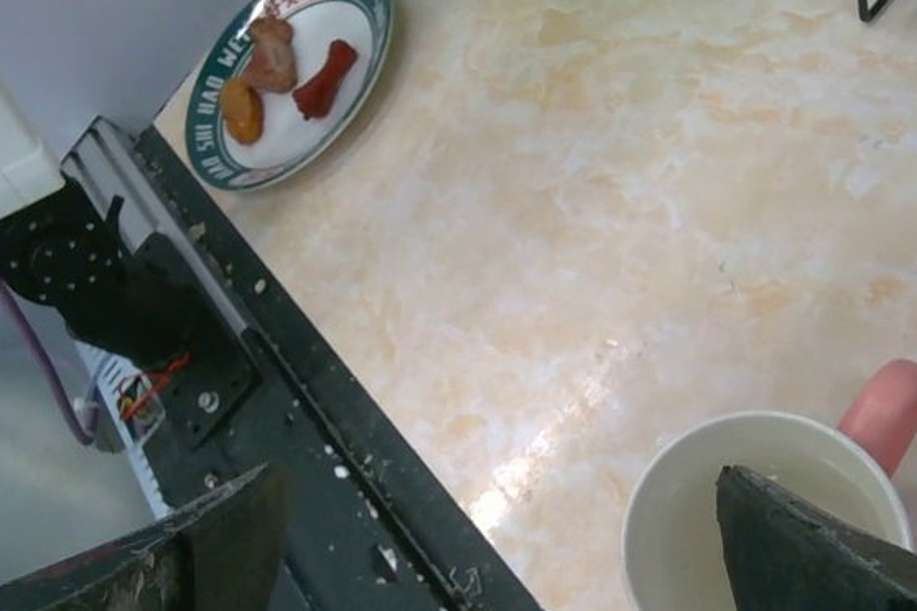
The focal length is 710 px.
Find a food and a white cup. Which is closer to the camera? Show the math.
Food: pixel (313, 96), depth ≈ 49.8 cm
White cup: pixel (832, 463), depth ≈ 20.8 cm
Compare the depths: 20.8 < 49.8
Answer: white cup
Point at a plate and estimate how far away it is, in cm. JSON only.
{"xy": [265, 163], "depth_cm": 52.2}
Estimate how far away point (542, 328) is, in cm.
38.1
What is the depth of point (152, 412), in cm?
49.9
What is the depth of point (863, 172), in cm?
32.6
